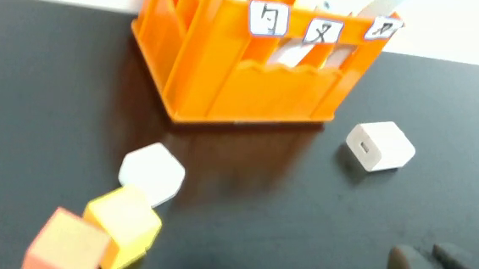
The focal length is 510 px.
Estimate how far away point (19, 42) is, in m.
0.470
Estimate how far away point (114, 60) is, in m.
0.508
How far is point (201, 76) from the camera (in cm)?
43.9
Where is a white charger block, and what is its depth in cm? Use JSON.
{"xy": [381, 147], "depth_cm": 53.7}
